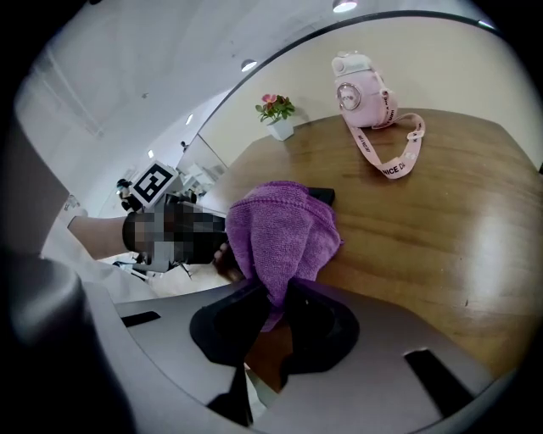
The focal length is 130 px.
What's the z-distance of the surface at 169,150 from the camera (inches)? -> around 143.3 in
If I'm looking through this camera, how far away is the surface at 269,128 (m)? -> around 0.396 m
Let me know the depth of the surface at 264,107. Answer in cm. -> around 34.9 cm
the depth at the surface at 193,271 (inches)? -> around 9.4 in
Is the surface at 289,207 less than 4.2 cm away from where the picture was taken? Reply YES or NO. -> NO
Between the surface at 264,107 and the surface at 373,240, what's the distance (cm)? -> around 47.4 cm
